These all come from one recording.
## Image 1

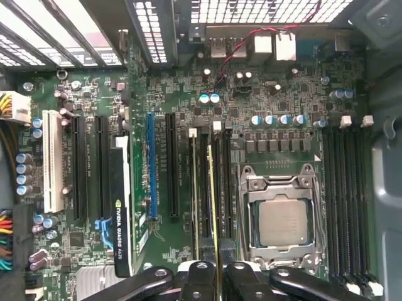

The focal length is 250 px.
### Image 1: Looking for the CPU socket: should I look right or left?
right

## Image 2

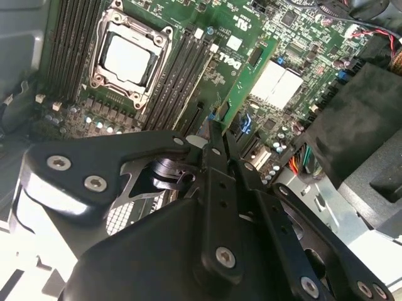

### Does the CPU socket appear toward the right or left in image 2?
left

